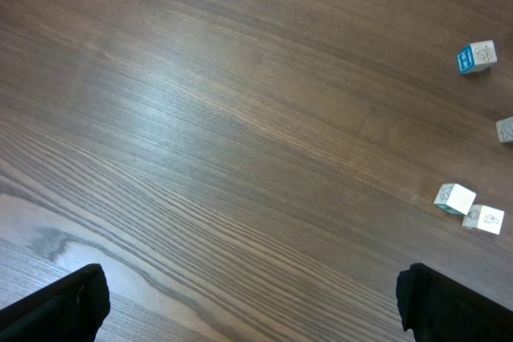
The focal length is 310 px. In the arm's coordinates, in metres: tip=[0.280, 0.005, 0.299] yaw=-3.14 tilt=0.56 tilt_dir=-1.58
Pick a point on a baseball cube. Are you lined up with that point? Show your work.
Baseball cube: pixel (454, 199)
Where the gripper would land: (254, 221)
Offset right in the picture ≈ 0.250 m
Offset up in the picture ≈ 0.031 m
Picture right, in the arm's axes = (cos(yaw), sin(yaw)) = (cos(-3.14), sin(-3.14)) = (-1.000, -0.002)
Picture up, in the arm's axes = (-sin(yaw), cos(yaw)) = (0.002, -1.000)
Move = offset right · picture right + offset up · picture up = 0.250 · (-1.000, -0.002) + 0.031 · (0.002, -1.000) = (-0.250, -0.032) m
New position = tip + move = (0.280, 0.005) + (-0.250, -0.032) = (0.030, -0.027) m
Length of the move = √((-0.250)² + (-0.032)²) = 0.252 m
Lined up (within 0.02 m)? 0.252 ≥ 0.02, so no
